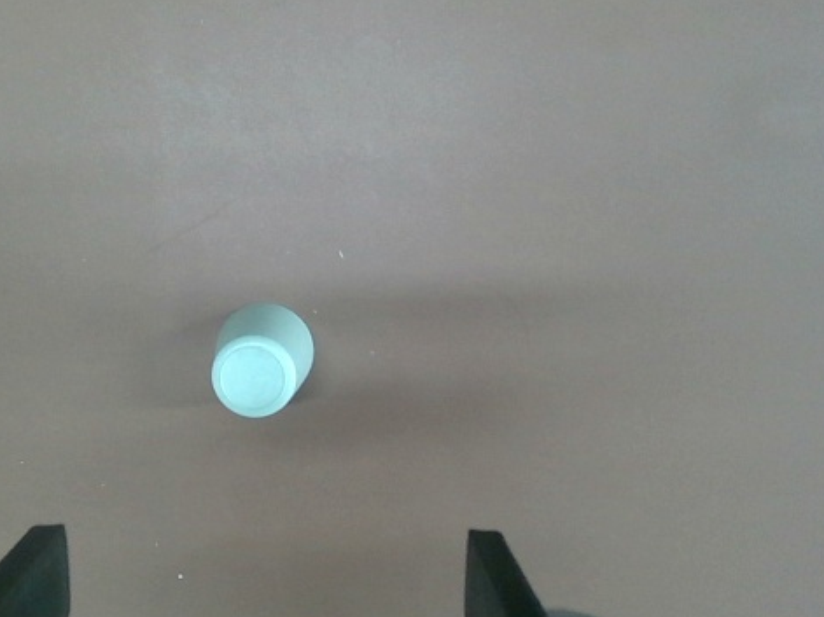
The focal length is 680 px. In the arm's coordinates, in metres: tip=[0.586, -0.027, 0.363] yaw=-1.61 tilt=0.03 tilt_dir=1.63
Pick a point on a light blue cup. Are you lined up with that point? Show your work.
Light blue cup: pixel (266, 345)
Spot straight below the gripper: (313, 321)
Gap right in the image ~ -0.028 m
Gap up in the image ~ -0.003 m
Image right, in the arm's axes = (cos(yaw), sin(yaw)) = (cos(-1.61), sin(-1.61)) = (-0.039, -0.999)
Image up, in the arm's axes = (-sin(yaw), cos(yaw)) = (0.999, -0.039)
Move = gap right * image right + gap up * image up = -0.028 * (-0.039, -0.999) + (-0.003) * (0.999, -0.039) = (-0.002, 0.028) m
Target = tip + move = (0.586, -0.027) + (-0.002, 0.028) = (0.584, 0.001) m
Distance to move = sqrt((-0.002)**2 + 0.028**2) = 0.028 m
Lined up (within 0.02 m)? 0.028 >= 0.02, so no
